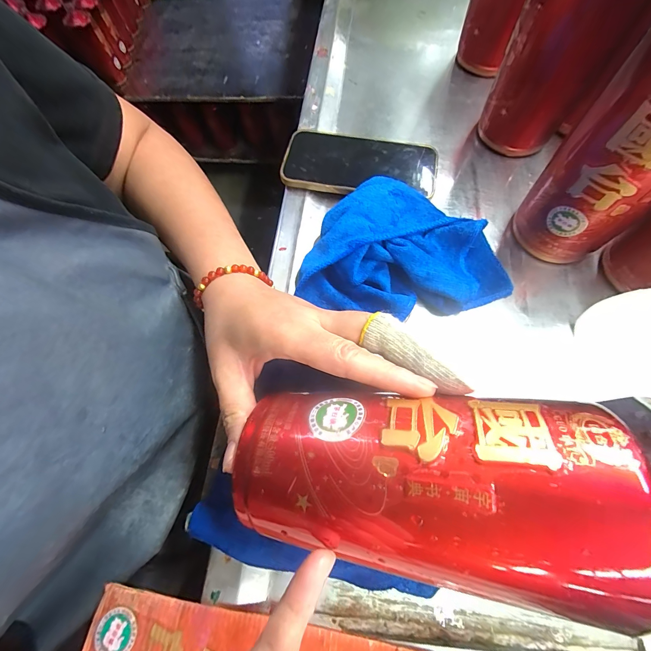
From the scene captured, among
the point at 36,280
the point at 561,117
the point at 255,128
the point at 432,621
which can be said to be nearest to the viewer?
the point at 36,280

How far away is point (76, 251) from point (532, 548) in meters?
0.25

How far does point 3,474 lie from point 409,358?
0.20m

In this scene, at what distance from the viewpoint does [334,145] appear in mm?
345

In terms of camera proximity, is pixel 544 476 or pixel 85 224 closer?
pixel 544 476

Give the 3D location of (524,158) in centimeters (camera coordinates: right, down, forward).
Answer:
(21.5, -18.1, 34.1)

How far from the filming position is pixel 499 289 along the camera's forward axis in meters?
0.28

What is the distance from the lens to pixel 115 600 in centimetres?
20.8

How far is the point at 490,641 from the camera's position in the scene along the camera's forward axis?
0.645ft

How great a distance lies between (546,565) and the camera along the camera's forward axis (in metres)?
0.11

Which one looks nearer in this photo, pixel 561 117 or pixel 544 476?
pixel 544 476

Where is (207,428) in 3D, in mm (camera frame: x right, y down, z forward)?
(-93, 82, 249)

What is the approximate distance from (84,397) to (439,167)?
0.37 metres

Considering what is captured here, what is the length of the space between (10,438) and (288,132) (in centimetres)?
108.5

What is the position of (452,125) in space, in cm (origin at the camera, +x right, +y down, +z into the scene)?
(14.6, -22.9, 36.1)

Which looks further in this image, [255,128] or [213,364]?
[255,128]

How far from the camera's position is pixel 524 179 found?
1.096 feet

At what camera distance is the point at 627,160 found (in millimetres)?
192

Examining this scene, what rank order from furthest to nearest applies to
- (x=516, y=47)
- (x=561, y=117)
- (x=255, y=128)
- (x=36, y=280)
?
(x=255, y=128), (x=561, y=117), (x=516, y=47), (x=36, y=280)

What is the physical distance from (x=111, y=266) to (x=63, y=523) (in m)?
0.14

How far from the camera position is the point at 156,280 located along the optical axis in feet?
0.74

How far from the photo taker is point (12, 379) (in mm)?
146

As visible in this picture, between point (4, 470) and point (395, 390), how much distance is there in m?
0.19
